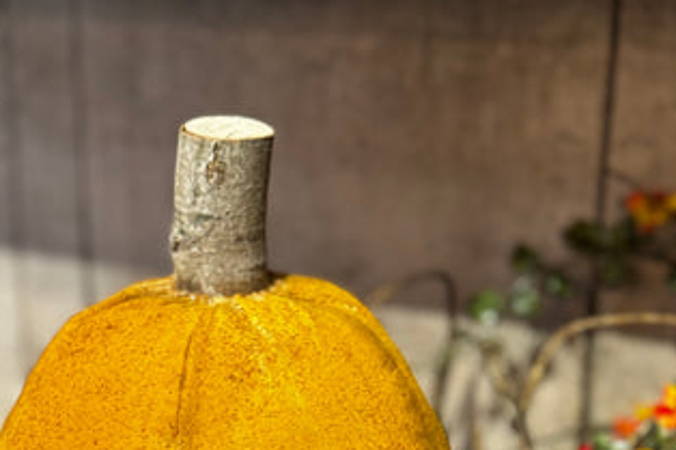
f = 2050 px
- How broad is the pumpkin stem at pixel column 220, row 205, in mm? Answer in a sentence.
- The pumpkin stem at pixel column 220, row 205 measures 30 mm across.
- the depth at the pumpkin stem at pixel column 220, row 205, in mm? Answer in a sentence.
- The pumpkin stem at pixel column 220, row 205 has a depth from the camera of 688 mm.
